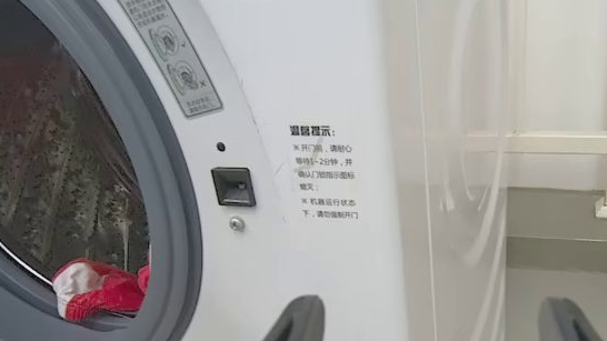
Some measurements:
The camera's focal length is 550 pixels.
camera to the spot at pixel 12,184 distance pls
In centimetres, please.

69.8 cm

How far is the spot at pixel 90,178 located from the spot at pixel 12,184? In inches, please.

4.1 in

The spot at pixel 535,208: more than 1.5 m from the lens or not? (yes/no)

no

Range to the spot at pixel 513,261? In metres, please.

1.097 m

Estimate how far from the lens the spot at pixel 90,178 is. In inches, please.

31.0 in

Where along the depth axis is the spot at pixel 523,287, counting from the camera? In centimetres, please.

100.9 cm

